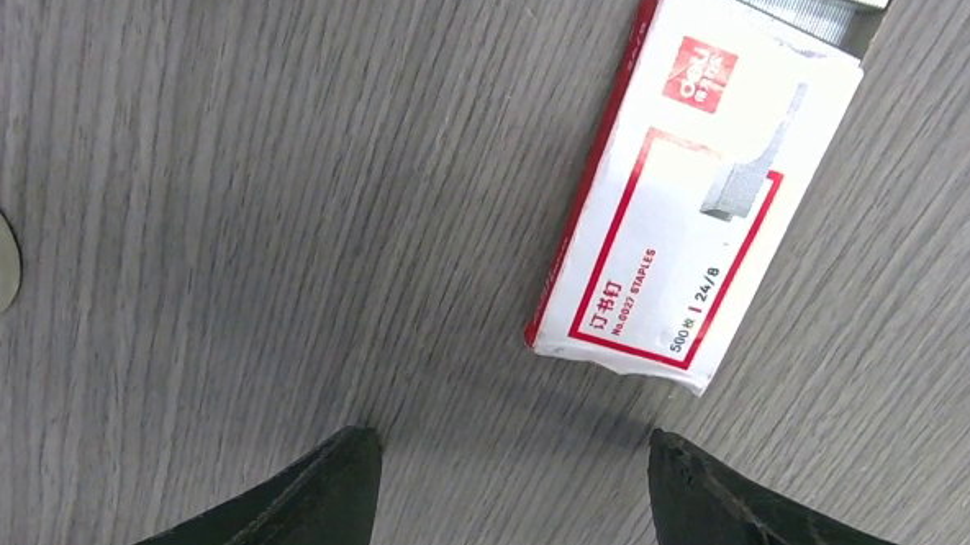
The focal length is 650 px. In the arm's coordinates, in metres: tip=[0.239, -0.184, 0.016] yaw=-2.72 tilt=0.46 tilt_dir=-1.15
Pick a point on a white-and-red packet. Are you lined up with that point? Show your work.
White-and-red packet: pixel (729, 102)
Spot straight below the gripper: (511, 434)
Error right in the picture ≈ 0.039 m
Error up in the picture ≈ 0.074 m
Picture right, in the arm's axes = (cos(yaw), sin(yaw)) = (cos(-2.72), sin(-2.72)) = (-0.912, -0.409)
Picture up, in the arm's axes = (-sin(yaw), cos(yaw)) = (0.409, -0.912)
Move = error right · picture right + error up · picture up = 0.039 · (-0.912, -0.409) + 0.074 · (0.409, -0.912) = (-0.005, -0.083) m
Target = tip + move = (0.239, -0.184) + (-0.005, -0.083) = (0.234, -0.267) m
Length of the move = √((-0.005)² + (-0.083)²) = 0.083 m
Lined up (within 0.02 m)? 0.083 ≥ 0.02, so no
